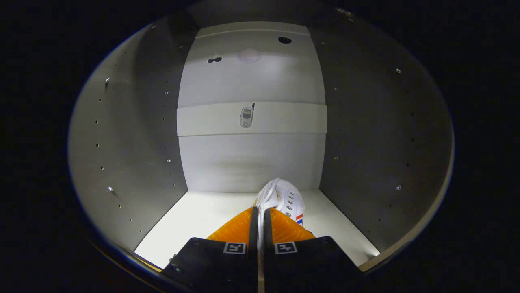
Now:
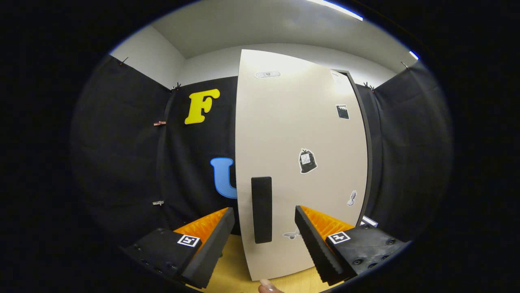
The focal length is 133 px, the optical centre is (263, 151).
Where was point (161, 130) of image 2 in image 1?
out of view
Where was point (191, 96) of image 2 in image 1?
out of view
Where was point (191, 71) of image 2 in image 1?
out of view
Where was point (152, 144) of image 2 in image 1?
out of view
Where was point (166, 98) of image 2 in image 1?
out of view
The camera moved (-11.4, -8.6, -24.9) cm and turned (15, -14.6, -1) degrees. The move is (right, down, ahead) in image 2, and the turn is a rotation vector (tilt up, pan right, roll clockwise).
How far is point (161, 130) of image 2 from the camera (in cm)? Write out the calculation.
In image 1: out of view, so can't triangulate
Depth by eye ≈ 63.6 cm
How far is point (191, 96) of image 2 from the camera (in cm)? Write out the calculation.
In image 1: out of view, so can't triangulate
Depth by eye ≈ 67.2 cm
